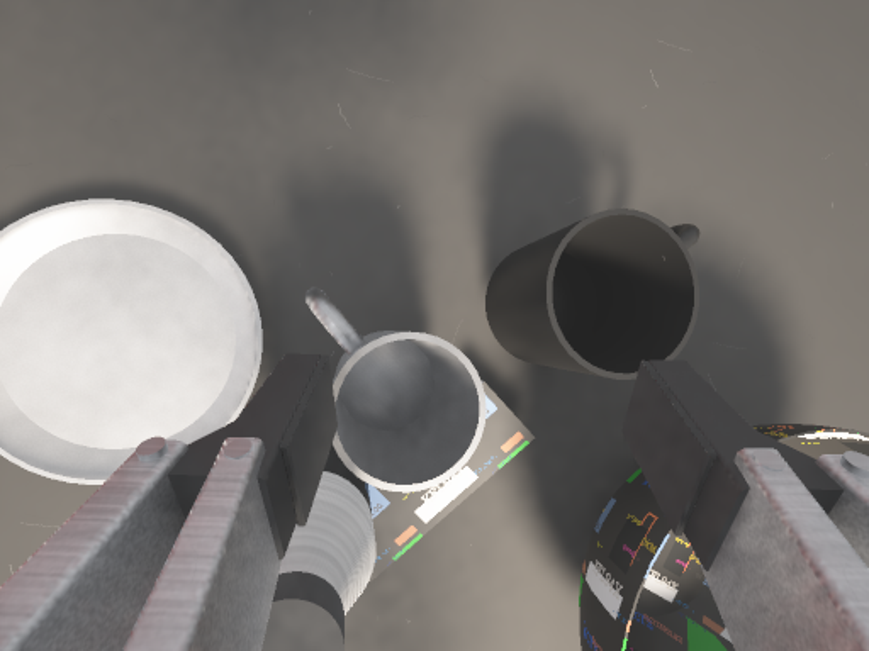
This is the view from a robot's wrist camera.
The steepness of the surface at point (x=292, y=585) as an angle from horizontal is 90 degrees.
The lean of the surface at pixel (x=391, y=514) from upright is 79 degrees.
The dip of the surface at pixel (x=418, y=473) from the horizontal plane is 90 degrees.
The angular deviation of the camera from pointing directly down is 11 degrees.
